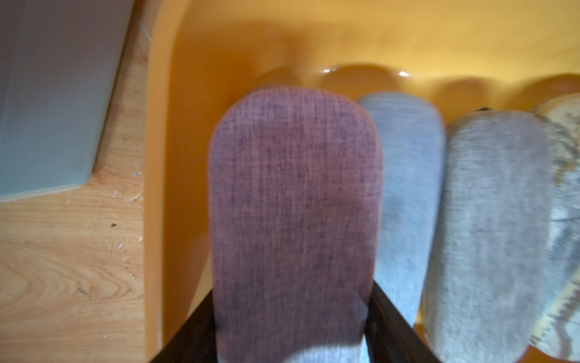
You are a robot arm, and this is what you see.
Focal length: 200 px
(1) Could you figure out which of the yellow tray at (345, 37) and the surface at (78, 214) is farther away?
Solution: surface at (78, 214)
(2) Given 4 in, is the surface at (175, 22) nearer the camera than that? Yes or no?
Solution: Yes.
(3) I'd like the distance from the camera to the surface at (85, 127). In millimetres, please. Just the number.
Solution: 118
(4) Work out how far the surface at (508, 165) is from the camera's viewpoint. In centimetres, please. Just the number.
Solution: 10.7
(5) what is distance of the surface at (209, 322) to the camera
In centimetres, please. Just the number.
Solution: 7.4
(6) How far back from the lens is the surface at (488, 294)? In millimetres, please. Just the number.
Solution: 115
